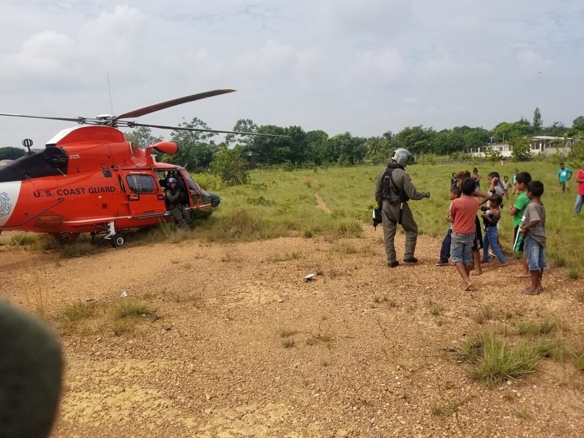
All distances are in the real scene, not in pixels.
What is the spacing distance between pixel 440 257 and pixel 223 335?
13.9 ft

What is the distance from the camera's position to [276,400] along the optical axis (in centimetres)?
348

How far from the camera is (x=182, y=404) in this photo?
3.46 meters

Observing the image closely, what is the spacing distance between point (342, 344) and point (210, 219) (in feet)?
26.2

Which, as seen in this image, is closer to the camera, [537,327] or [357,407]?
[357,407]

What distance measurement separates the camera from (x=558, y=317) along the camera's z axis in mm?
4734

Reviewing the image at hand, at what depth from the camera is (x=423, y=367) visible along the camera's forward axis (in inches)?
151

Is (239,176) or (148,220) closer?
(148,220)

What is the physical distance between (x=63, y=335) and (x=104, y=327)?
1.47ft

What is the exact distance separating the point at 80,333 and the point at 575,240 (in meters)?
9.46

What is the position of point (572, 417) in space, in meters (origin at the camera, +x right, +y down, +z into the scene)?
(2.12, 1.50, 3.05)

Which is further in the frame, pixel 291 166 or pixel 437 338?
pixel 291 166

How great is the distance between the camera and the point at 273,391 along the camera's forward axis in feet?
11.8

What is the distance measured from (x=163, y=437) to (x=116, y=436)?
1.25 ft

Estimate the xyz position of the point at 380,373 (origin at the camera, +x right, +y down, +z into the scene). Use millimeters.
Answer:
(834, 1453, 3781)

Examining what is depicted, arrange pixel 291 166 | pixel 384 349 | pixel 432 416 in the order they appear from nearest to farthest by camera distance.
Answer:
pixel 432 416 → pixel 384 349 → pixel 291 166

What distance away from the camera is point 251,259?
8102mm

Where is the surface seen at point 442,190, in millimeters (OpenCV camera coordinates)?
(7336, -1378, 19703)

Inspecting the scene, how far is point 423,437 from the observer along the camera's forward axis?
2.95 m

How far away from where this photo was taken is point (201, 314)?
5.40 meters

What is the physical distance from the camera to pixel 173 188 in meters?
10.8

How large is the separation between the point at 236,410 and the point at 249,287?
3.08 metres

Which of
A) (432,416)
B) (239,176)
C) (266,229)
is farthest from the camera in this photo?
(239,176)
